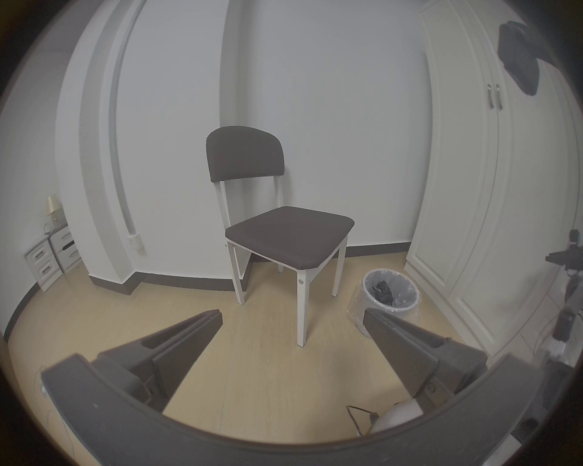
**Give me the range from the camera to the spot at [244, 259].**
34.1 inches.

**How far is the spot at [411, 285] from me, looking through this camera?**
20.3 inches.

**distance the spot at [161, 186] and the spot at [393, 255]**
61.1 inches.

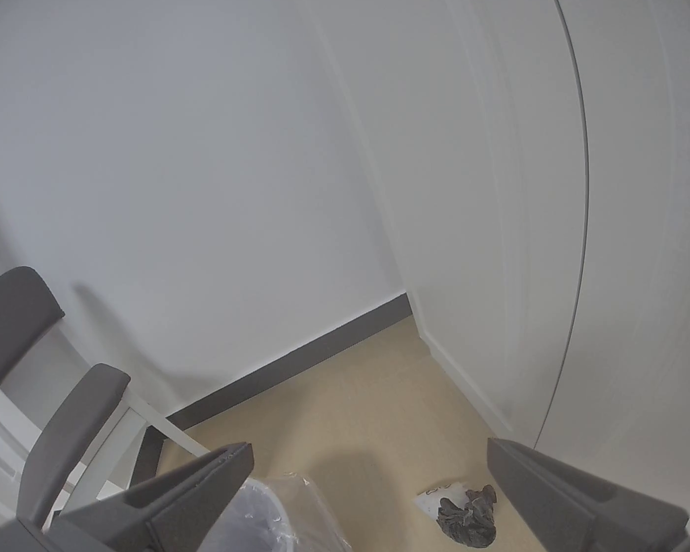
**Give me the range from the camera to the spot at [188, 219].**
22.6 inches.

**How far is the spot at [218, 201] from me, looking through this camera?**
22.8 inches.

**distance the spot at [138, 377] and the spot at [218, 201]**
24.4 inches.

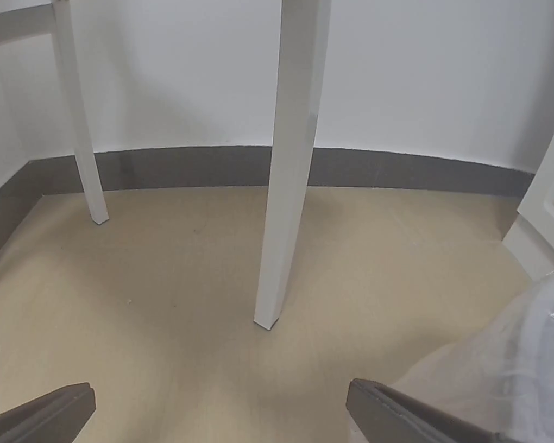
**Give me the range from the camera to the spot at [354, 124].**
22.6 inches.

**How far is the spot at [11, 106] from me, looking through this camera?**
14.9 inches.

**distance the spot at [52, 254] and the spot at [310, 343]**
17.1 inches.

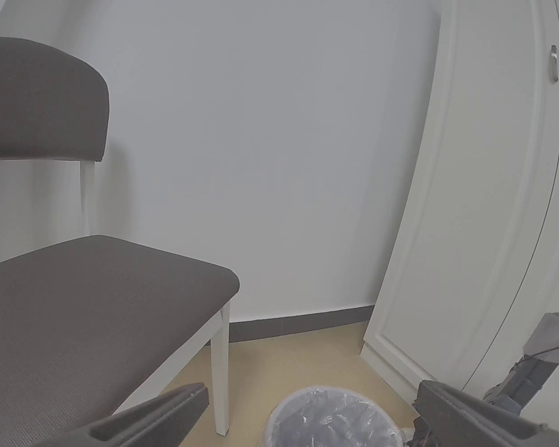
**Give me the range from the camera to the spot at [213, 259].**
27.2 inches.

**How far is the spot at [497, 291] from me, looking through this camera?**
14.5 inches.

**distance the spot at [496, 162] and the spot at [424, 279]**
14.4 inches.

